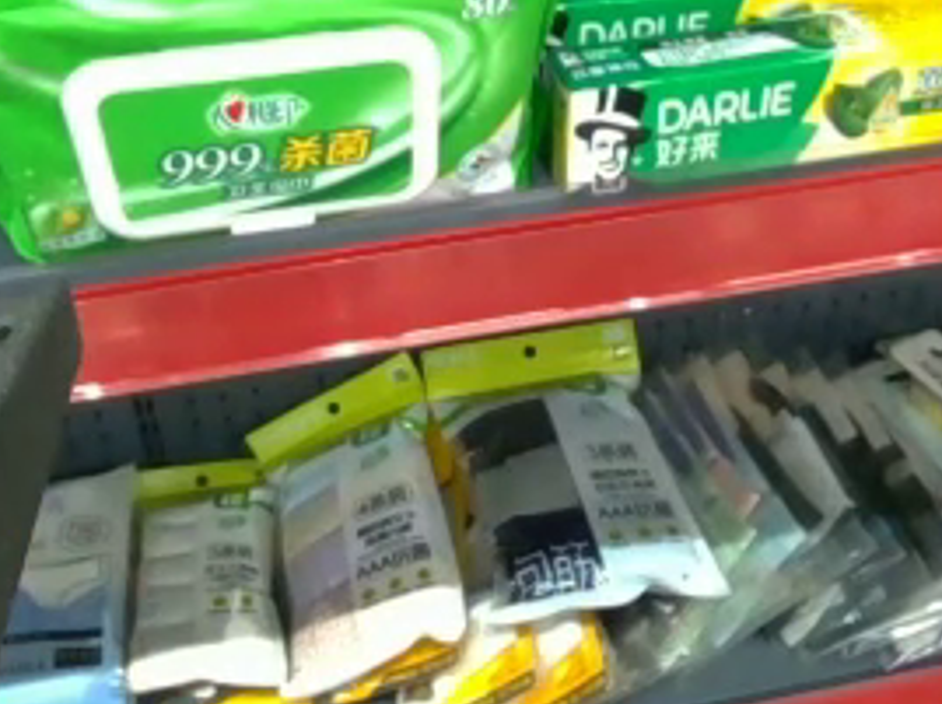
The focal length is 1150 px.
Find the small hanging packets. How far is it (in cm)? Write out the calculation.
Pixel: (355, 555)
Opposite edges: (338, 385), (378, 666)
Apparent size = sqrt((378 - 338)^2 + (666 - 385)^2) = 284 px
Actual size: about 21.2 cm
Distance from the camera = focal length * actual size / apparent size = 1150 * 21.2 / 284 = 85.8 cm
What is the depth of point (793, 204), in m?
0.449
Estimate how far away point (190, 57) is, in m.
0.348
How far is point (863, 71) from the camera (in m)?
0.419
